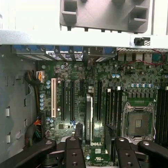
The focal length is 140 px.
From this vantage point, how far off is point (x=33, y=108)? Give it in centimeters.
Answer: Depth: 29.7cm.
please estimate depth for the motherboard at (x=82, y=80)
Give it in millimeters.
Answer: Close to 313mm.
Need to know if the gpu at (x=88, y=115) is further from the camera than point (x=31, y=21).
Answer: no
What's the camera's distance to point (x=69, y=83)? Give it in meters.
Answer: Depth: 0.313m.
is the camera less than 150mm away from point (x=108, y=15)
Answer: no
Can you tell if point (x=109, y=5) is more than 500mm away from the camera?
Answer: no
